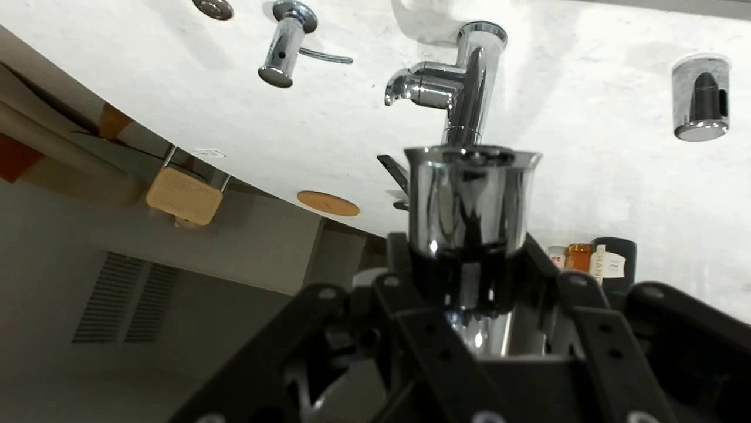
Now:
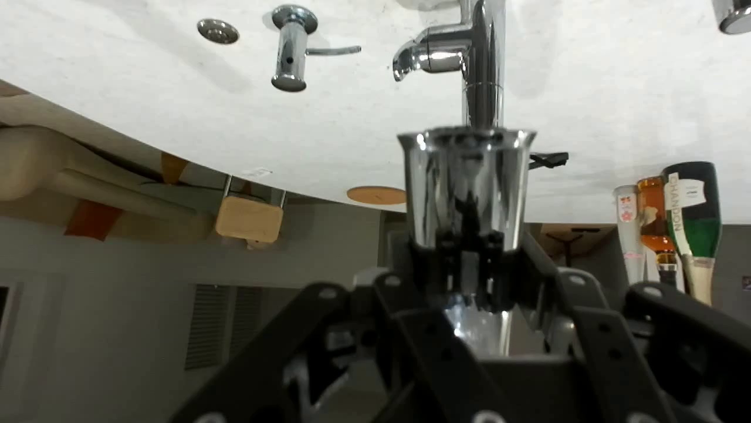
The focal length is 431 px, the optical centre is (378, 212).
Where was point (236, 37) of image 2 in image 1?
[229, 16]
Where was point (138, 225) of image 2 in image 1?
[58, 175]
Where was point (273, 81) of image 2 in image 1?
[260, 71]
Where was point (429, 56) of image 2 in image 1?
[421, 89]
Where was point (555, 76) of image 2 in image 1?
[524, 134]
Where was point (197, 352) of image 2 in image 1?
[92, 323]
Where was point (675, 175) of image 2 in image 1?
[602, 247]
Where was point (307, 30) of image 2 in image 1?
[305, 30]
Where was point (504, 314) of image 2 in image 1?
moved
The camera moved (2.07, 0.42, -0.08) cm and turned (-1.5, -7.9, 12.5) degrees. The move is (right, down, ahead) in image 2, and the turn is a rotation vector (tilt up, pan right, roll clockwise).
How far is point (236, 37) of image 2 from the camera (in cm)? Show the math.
In image 1: (229, 16)
Lens distortion: small
With the camera's turn undone = (229, 16) rotated by (1.5, 7.9, -12.5) degrees = (253, 41)
Shift in x = 253 - 236 = 17 px
Pixels from centre = 253 - 378 = -125 px
Depth = (focal length * move right - pixels from centre * move ahead) / shift = (431 * 2.07 - (-125) * (-0.08)) / 17 = (892.17 - 10) / 17 = 882.17 / 17 = 51.9 cm
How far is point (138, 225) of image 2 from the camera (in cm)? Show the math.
In image 1: (58, 175)
Lens distortion: small
With the camera's turn undone = (58, 175) rotated by (1.5, 7.9, -12.5) degrees = (140, 225)
Shift in x = 140 - 138 = 2 px, too small to triangulate
Depth ~ 505.6 cm
